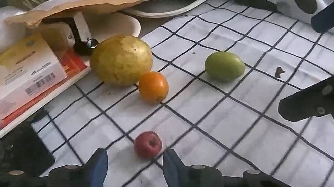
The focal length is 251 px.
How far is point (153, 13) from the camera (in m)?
0.339
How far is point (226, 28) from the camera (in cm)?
29.7
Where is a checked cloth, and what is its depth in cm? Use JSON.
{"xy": [238, 129], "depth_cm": 19.6}
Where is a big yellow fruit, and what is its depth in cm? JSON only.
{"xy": [121, 59], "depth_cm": 23.9}
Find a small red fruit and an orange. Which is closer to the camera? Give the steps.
Small red fruit: at (147, 144), depth ≈ 19.3 cm
Orange: at (153, 86), depth ≈ 23.2 cm
Comparison: 19.3 < 23.2
Closer: small red fruit
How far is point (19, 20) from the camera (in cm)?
27.4
